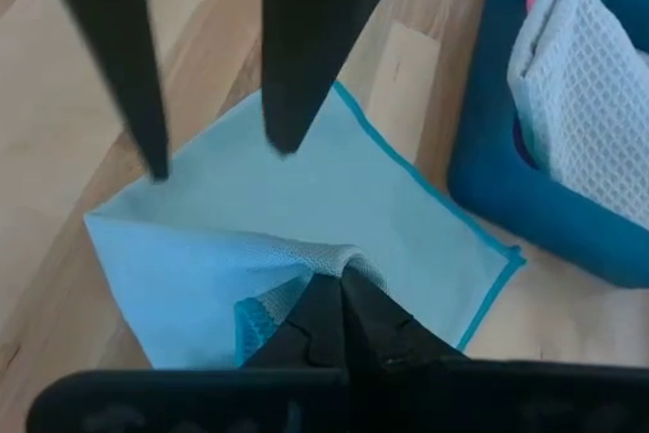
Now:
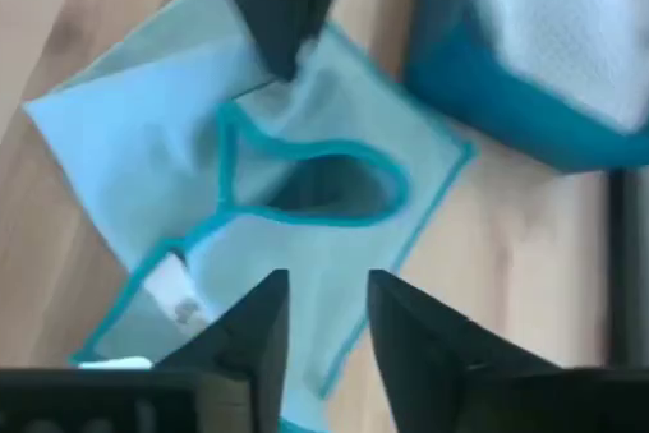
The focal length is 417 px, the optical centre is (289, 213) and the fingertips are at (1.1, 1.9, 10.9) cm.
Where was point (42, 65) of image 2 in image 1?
[106, 166]
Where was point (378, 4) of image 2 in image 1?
[425, 118]
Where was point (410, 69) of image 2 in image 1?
[455, 181]
